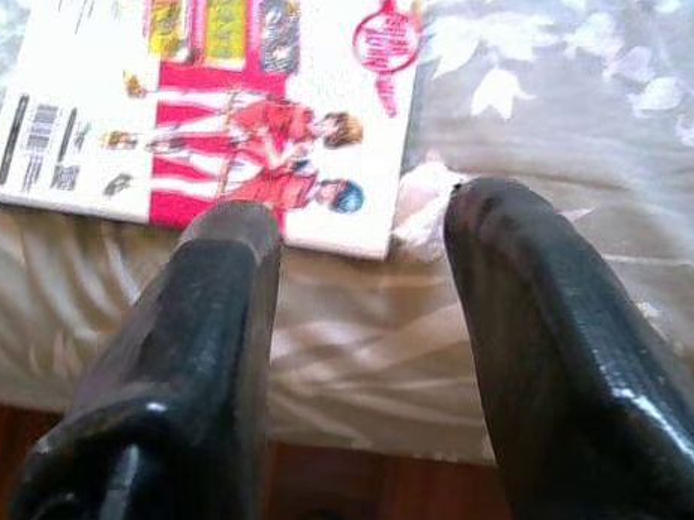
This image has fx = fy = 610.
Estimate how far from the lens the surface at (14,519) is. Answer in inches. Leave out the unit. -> 2.5
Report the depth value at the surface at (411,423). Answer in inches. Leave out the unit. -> 13.1
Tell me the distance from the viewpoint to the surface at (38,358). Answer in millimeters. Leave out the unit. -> 340
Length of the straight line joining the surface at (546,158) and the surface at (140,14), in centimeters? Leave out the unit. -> 23.8
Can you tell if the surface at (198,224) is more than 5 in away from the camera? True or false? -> false
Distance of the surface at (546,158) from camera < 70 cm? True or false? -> true
